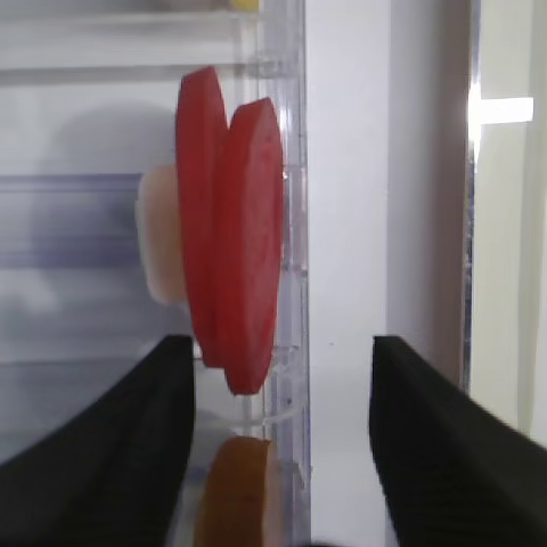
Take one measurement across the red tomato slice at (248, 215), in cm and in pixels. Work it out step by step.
Actual span ≈ 7.6 cm
Edge pixels: (248, 105), (248, 393)
Span in pixels = 393 - 105 = 288 px
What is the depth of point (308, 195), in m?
0.208
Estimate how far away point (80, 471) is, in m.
0.068
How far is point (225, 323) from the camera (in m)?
0.134
